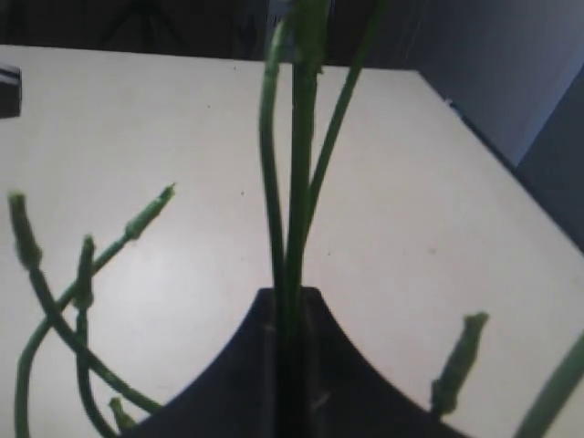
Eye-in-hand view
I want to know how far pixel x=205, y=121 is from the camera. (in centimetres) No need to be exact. roughly 58 centimetres
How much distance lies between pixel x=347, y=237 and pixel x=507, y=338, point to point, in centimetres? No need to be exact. roughly 18 centimetres
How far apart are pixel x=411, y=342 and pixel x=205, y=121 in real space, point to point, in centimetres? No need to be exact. roughly 36 centimetres
